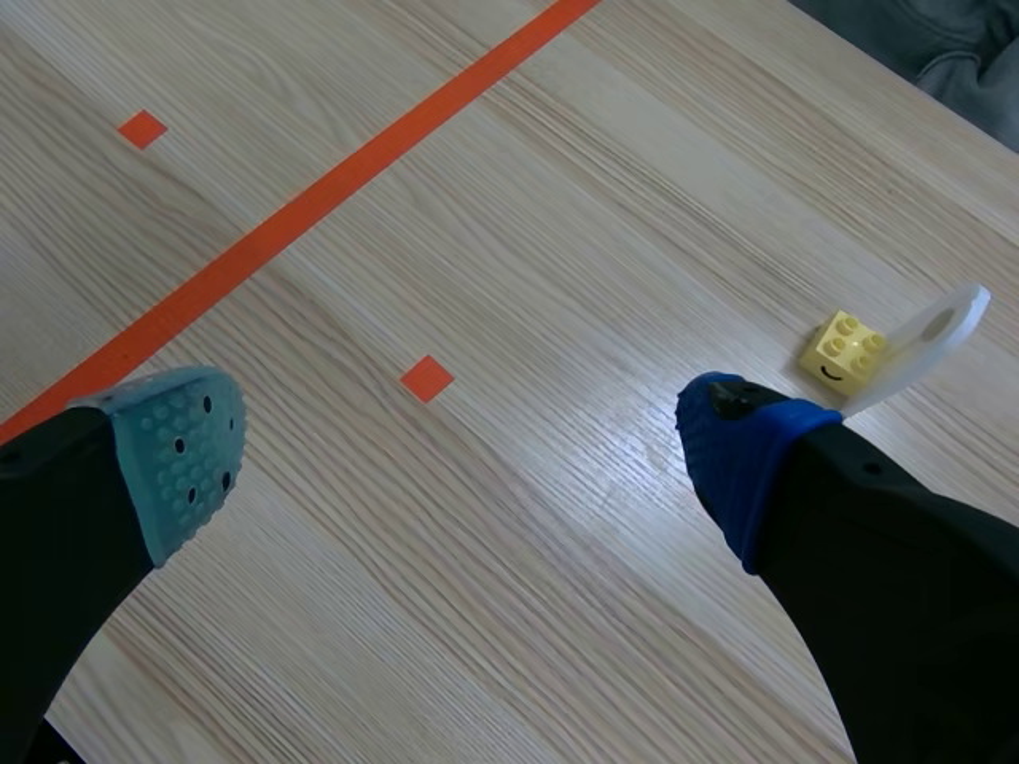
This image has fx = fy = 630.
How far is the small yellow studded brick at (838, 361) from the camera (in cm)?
34.7
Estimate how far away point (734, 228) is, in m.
0.381
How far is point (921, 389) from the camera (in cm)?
35.8
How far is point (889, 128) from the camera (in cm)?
43.1
